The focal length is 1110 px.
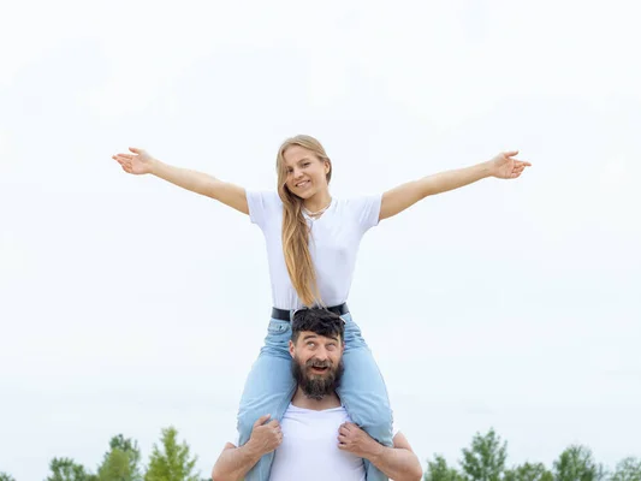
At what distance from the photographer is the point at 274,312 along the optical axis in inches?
368

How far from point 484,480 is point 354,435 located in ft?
132

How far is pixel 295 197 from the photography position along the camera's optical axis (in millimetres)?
9404

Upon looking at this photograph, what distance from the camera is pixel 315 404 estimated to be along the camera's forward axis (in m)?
9.34

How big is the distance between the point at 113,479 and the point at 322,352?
39.5 m

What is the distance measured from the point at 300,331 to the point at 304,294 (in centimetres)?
31

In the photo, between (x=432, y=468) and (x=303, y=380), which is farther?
(x=432, y=468)

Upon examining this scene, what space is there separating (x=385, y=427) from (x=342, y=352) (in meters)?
0.72

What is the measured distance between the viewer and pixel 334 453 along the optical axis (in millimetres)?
9229

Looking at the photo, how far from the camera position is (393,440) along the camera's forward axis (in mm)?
9438

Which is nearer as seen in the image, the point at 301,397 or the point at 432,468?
the point at 301,397

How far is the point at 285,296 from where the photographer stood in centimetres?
922

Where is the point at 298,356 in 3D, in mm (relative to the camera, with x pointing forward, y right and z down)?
(9045, -177, 947)

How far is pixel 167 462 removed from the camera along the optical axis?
4209 cm

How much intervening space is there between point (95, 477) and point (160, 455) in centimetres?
652

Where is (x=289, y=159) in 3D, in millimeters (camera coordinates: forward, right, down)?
(9185, -259, -673)

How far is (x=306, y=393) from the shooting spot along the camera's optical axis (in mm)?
9241

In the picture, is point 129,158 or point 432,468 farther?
point 432,468

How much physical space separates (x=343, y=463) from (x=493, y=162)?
2.81 metres

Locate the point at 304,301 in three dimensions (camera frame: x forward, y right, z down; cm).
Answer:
(907, -13, 50)

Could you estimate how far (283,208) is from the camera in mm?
9395
